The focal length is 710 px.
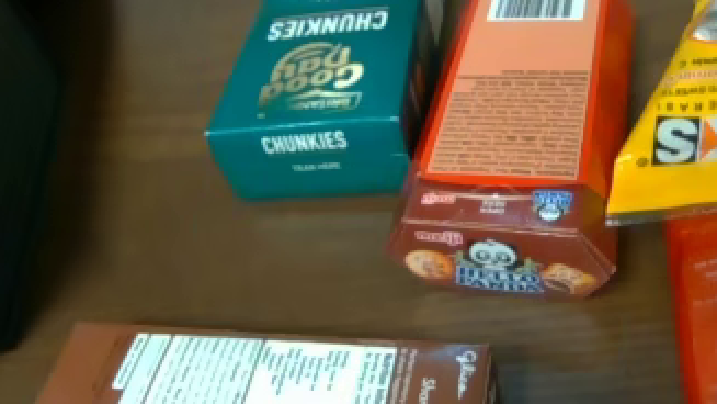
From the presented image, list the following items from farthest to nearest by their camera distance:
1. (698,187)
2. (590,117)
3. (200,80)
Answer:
(200,80)
(590,117)
(698,187)

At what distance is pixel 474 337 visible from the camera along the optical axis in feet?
0.813

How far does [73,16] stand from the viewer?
0.461 metres

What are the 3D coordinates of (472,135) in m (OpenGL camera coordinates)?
(0.041, 0.024, -0.252)

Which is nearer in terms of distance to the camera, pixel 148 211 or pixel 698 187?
pixel 698 187

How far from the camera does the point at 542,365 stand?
0.234m

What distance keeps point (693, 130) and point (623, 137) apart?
0.097 feet

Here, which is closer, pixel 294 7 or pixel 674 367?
pixel 674 367

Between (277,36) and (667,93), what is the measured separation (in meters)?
0.165

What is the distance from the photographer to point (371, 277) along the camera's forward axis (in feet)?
0.906

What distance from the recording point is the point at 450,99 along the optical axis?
0.266 meters

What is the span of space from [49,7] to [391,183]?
298 millimetres

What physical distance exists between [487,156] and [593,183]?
0.038 metres

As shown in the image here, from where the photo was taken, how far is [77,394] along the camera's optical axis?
25.0cm

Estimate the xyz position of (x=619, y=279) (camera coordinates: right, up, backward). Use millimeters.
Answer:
(94, -28, -246)

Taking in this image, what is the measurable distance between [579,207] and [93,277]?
204mm

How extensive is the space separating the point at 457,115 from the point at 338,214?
2.78 inches

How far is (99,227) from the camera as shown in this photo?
1.094 feet

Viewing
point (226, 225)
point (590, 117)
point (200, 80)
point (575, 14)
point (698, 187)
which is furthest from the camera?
point (200, 80)

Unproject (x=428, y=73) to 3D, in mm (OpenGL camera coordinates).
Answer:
(32, 56, -313)

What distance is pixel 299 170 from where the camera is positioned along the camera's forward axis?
29.4 cm

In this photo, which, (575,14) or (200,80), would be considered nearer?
(575,14)

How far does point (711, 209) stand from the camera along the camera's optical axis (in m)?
0.209
